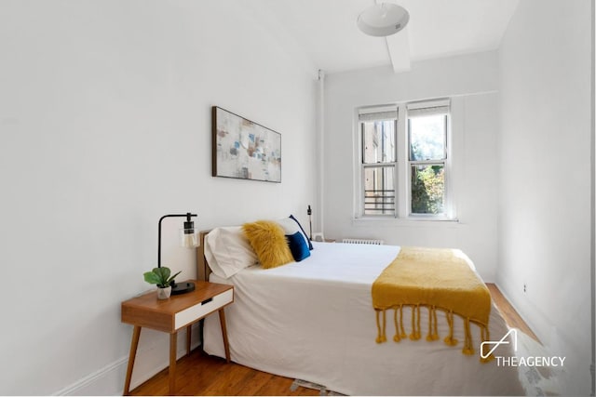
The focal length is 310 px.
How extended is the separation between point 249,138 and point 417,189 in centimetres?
269

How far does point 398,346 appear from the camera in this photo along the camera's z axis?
5.57ft

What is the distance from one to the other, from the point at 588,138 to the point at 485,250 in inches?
106

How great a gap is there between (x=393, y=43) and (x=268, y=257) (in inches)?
115

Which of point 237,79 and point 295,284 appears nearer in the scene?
point 295,284

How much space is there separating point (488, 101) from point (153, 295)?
14.3 feet

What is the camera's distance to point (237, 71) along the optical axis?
9.27 feet

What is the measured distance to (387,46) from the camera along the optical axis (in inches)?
148

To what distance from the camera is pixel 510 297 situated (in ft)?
10.8

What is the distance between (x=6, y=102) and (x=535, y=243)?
3.52 meters

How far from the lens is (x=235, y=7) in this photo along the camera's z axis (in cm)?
279

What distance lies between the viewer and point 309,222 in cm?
439

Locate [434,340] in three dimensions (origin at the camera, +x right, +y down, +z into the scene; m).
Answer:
(0.72, 0.75, 1.63)

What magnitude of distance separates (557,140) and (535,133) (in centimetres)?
50

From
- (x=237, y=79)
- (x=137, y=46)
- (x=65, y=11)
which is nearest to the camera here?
(x=65, y=11)

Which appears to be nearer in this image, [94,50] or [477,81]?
[94,50]

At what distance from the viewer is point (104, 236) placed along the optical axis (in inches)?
66.4

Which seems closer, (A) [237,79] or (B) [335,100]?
(A) [237,79]

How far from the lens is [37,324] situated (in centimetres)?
139

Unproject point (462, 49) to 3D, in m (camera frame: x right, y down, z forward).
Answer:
(2.13, -1.93, 3.97)

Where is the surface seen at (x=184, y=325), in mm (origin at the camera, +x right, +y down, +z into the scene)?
(-600, 677, 1631)

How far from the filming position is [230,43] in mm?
2752

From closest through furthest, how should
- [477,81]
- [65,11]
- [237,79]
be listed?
[65,11], [237,79], [477,81]
